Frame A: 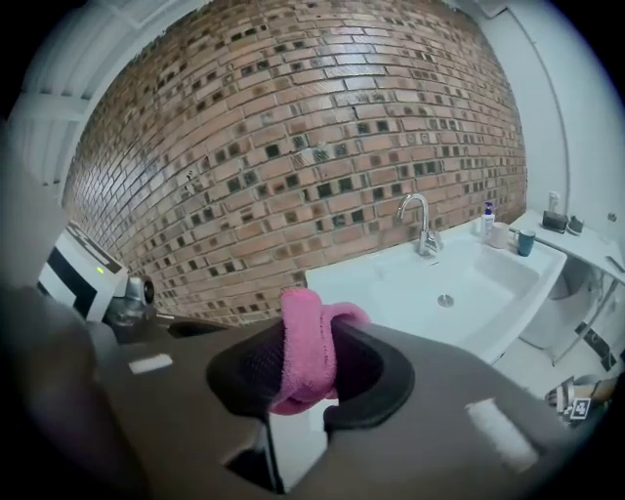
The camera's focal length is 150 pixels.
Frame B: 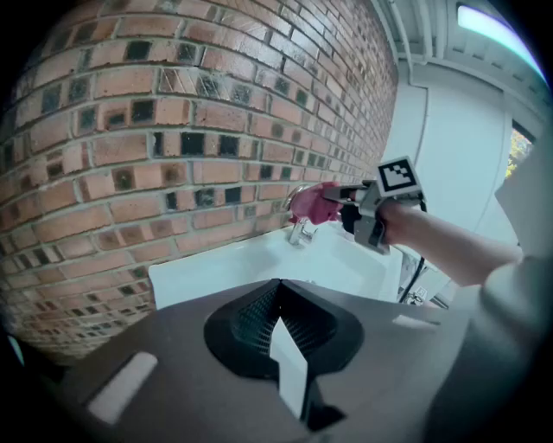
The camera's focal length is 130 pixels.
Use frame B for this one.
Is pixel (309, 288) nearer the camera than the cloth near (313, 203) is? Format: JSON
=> {"answer": true}
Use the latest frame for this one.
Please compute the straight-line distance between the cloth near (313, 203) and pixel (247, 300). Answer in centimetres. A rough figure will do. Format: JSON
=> {"answer_cm": 26}
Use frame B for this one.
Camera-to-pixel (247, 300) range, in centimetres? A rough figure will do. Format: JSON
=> {"answer_cm": 7}
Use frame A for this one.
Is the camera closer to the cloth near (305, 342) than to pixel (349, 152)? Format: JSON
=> {"answer": true}
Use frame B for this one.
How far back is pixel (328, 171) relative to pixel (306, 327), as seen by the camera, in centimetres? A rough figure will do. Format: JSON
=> {"answer_cm": 49}
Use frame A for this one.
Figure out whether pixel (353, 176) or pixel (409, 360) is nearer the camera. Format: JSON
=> {"answer": "pixel (409, 360)"}
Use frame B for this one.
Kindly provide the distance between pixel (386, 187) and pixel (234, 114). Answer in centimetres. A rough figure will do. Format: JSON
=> {"answer_cm": 31}
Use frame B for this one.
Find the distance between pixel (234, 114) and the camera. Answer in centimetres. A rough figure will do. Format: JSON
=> {"answer_cm": 22}
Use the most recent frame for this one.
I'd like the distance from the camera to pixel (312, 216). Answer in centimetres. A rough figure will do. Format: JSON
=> {"answer_cm": 30}
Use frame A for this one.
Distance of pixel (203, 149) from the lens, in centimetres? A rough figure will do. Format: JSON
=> {"answer_cm": 39}
